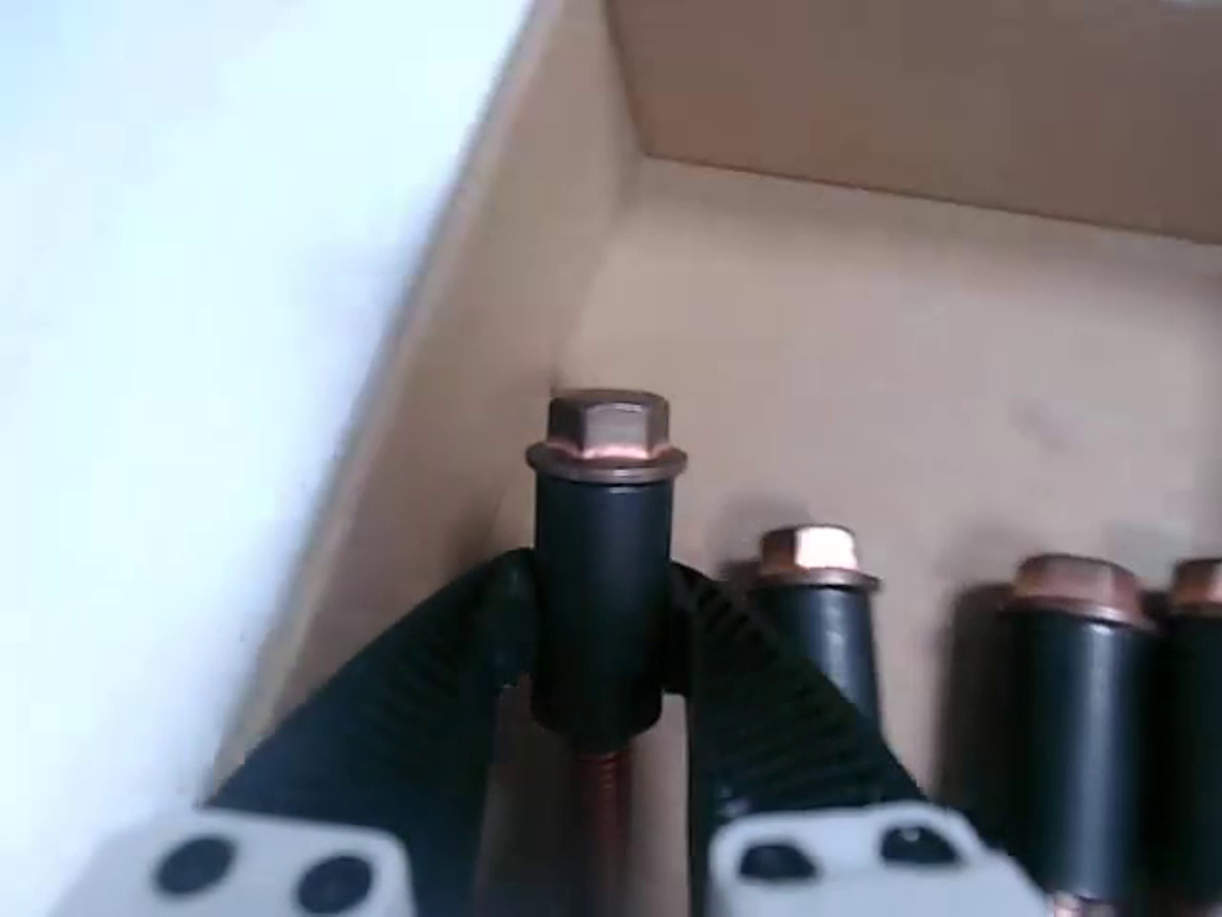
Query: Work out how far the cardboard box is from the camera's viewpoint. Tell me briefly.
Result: About 0.149 m.
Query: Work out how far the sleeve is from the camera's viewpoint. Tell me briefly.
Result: About 0.119 m.
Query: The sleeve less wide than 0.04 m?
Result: Yes
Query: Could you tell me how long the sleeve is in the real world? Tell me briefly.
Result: It measures roughly 0.051 m.
